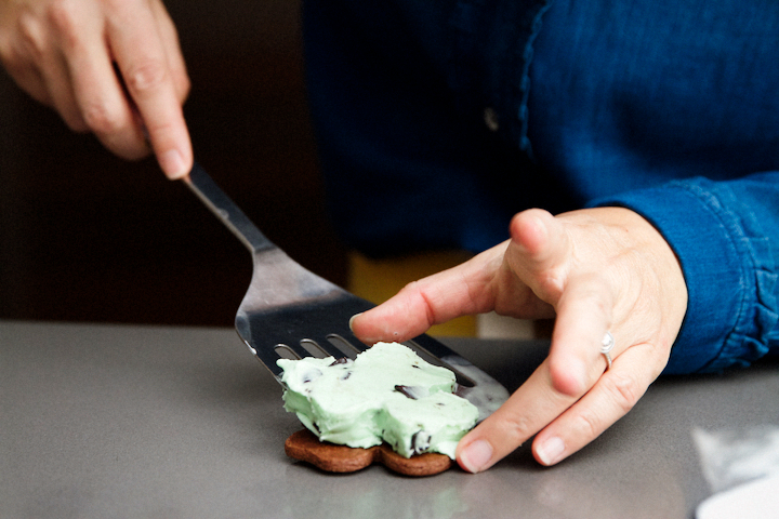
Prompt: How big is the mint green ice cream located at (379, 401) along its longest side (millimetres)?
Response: 75 millimetres

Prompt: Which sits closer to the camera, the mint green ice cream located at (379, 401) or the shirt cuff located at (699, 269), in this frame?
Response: the mint green ice cream

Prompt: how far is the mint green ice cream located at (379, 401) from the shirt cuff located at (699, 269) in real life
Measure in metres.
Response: 0.160 metres

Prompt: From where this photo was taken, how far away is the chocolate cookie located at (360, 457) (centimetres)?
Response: 39.3 centimetres

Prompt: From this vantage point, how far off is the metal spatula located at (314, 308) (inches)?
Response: 19.0 inches

